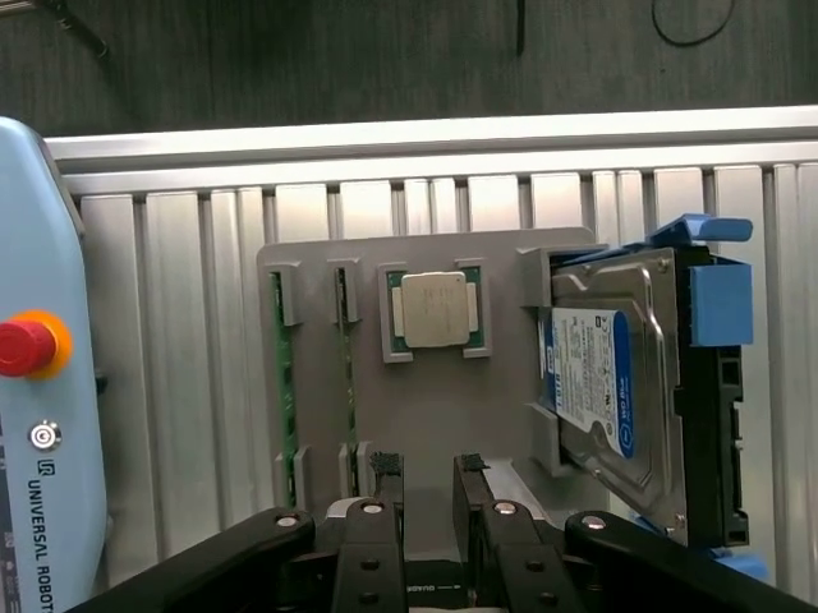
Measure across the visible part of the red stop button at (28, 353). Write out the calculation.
Physical span ≈ 2.7 cm
Edge pixels: (28, 321), (28, 374)
Span in the image = 374 − 321 = 53 px
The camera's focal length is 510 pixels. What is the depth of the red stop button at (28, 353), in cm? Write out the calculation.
Distance from the camera = focal length × physical span ÷ span in the image = 510 × 2.7 ÷ 53 = 26.0 cm
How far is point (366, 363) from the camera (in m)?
0.306
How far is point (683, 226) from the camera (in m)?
0.163
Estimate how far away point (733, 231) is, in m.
0.152
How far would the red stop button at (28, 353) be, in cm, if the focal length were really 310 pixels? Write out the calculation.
Distance from the camera = focal length × physical span ÷ span in the image = 310 × 2.7 ÷ 53 = 15.8 cm
